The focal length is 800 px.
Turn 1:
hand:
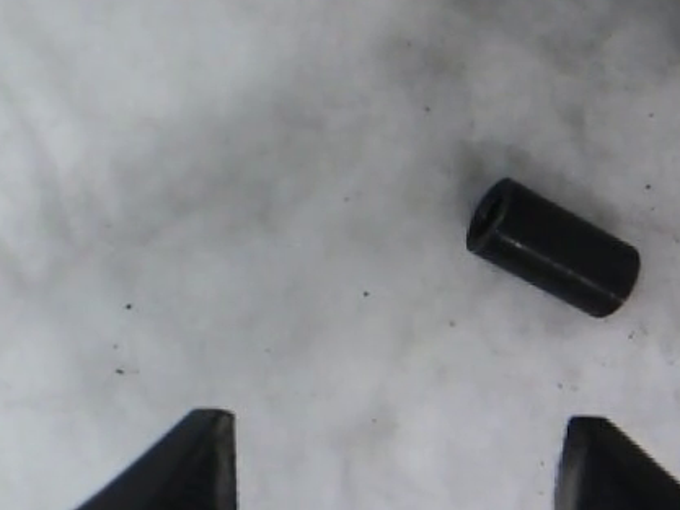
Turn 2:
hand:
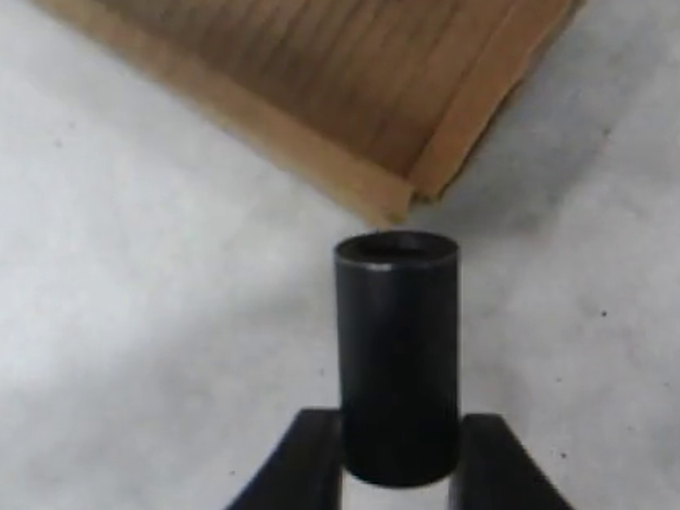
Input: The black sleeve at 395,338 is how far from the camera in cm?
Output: about 11.0 centimetres
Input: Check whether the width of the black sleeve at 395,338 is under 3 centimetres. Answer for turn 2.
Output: yep
